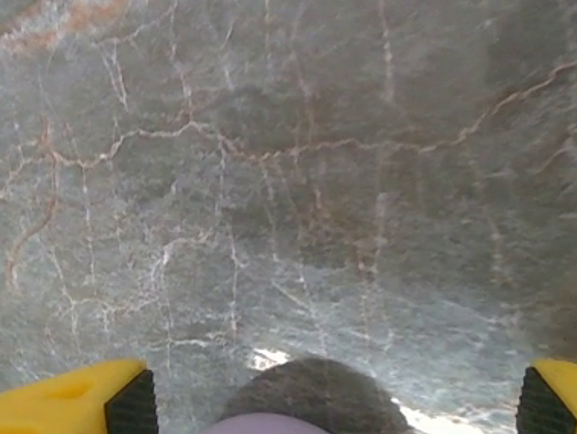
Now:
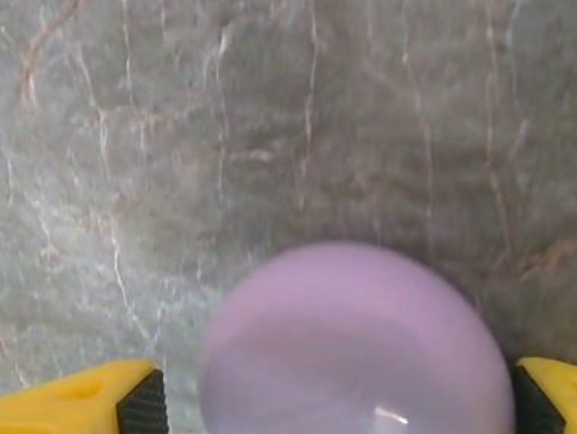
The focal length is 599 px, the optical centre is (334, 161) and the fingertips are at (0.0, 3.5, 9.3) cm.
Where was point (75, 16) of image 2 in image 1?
[49, 225]
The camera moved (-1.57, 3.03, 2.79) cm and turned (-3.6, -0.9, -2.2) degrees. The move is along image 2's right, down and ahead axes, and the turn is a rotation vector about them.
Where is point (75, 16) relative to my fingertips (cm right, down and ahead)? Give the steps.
Match in image 1: (49, 225)
Lens distortion: small
With the camera's turn undone = (49, 225) rotated by (3.6, 0.9, 2.2) degrees = (60, 176)
Disparity in y = 176 - 16 = 160 px
Pixels from centre = 176 - 161 = 15 px
Depth = (focal length * move down - pixels from centre * move ahead) / disparity = (599 * 3.03 - 15 * 2.79) / 160 = (1814.97 - 41.85) / 160 = 1773.12 / 160 = 11.1 cm
Right of the camera = (x - centre x) * depth / focal length = (75 - 334) * 11.1 / 599 = -4.8 cm
Down from the camera = (y - centre y) * depth / focal length = (16 - 161) * 11.1 / 599 = -2.7 cm
Offset = (right, down, depth) - fingertips = (-4.8, -2.7, 11.1) - (0.0, 3.5, 9.3) = (-4.8, -6.2, 1.8) cm
Is that point where the fingertips would close? no
